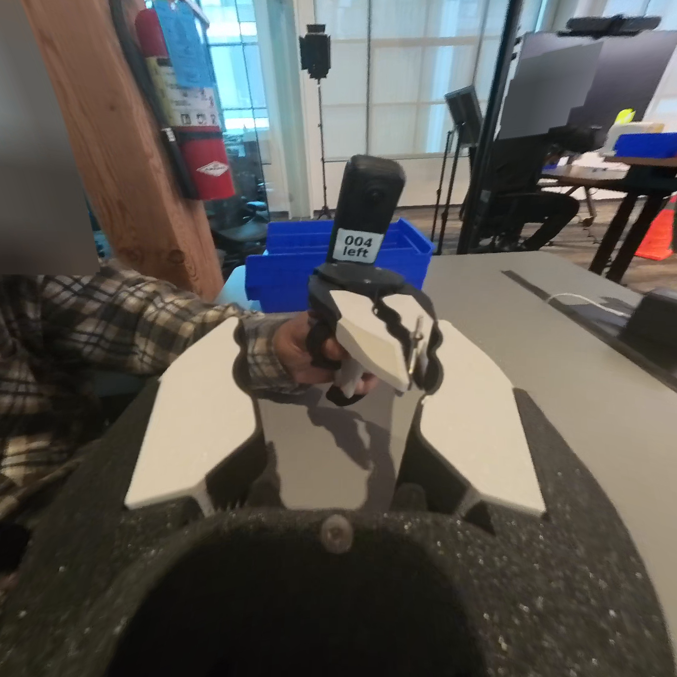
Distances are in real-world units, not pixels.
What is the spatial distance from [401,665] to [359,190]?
230 millimetres

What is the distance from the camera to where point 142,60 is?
20.24 inches

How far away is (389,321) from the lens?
7.47 inches

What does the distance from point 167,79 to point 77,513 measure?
0.738 meters

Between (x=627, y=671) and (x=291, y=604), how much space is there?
0.047 meters

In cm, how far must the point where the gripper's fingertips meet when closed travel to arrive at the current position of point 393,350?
3.2

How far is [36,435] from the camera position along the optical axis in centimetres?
27.1

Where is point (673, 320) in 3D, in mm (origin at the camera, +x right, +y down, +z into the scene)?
(425, -23, 361)

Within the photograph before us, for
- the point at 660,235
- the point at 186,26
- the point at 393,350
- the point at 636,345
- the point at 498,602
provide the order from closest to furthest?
the point at 498,602 < the point at 393,350 < the point at 636,345 < the point at 186,26 < the point at 660,235

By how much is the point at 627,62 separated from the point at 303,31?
3.698 meters

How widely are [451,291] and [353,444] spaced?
38.1cm

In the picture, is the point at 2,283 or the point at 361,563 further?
the point at 2,283

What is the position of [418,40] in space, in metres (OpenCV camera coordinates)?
(1.066, -3.996, 3.807)

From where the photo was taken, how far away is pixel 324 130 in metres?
4.236

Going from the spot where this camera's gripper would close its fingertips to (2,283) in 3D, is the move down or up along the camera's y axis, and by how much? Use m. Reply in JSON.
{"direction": "up", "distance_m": 0.041}

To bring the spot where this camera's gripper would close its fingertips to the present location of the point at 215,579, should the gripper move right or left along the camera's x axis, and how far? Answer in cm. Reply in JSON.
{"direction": "left", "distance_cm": 1.9}

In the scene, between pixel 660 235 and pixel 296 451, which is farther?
pixel 660 235

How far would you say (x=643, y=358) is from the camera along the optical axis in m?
0.356

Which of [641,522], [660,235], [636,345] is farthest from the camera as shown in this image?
[660,235]

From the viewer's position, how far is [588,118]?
327.2cm

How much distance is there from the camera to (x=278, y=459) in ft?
0.841

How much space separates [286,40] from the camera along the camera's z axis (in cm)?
346.2

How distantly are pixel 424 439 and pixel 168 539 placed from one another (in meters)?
0.057

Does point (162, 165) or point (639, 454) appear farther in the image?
point (162, 165)

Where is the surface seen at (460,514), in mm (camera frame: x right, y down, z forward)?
(27, 39, 64)

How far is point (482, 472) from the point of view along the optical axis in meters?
0.064

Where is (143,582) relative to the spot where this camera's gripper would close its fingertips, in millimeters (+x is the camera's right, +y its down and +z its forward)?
(-30, 46, -100)
